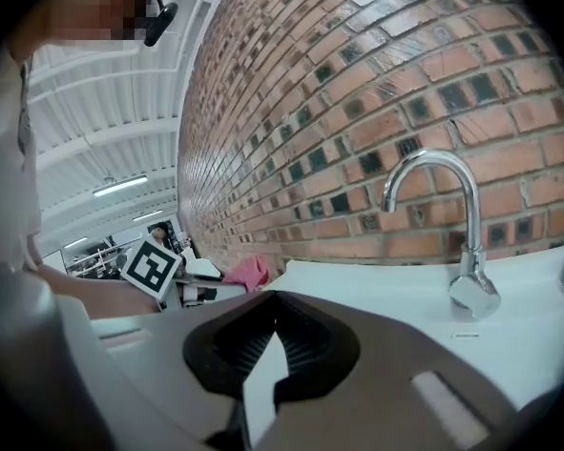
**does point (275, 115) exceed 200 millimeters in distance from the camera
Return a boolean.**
true

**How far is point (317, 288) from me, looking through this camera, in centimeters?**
about 41.3 centimeters

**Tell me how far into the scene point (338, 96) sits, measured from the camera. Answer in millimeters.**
about 239 millimeters

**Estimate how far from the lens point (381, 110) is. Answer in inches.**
about 7.7 inches

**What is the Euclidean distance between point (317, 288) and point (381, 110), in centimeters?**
about 46.9 centimeters

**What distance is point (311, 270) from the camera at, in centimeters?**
about 46.0 centimeters

